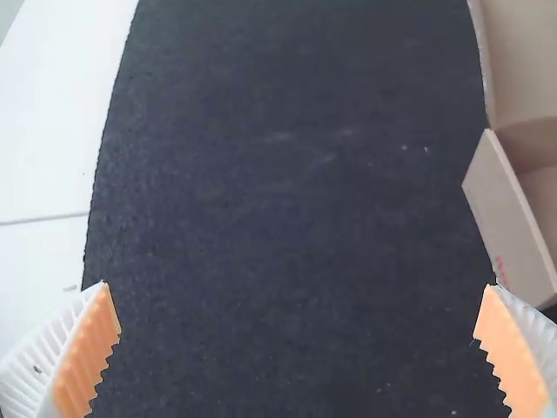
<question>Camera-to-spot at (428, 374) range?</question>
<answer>32.6 centimetres.</answer>
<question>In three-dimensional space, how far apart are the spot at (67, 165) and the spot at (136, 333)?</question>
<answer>19.8 centimetres.</answer>
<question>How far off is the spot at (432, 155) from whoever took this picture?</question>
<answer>40.4 centimetres.</answer>
